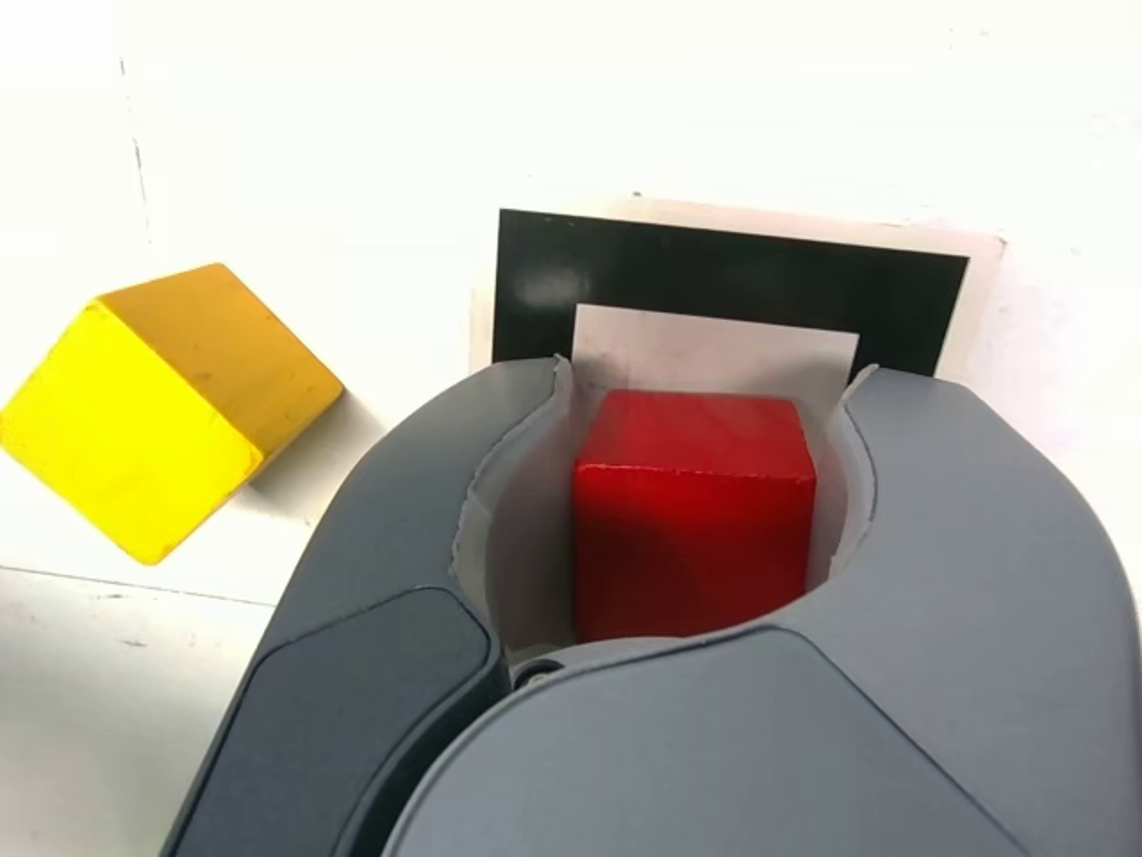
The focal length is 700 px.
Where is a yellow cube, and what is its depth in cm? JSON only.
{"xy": [175, 384], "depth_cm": 12.3}
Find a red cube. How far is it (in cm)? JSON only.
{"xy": [696, 486], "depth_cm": 11.2}
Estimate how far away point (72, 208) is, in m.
0.154
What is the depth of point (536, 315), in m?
0.153
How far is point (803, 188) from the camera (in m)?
0.139
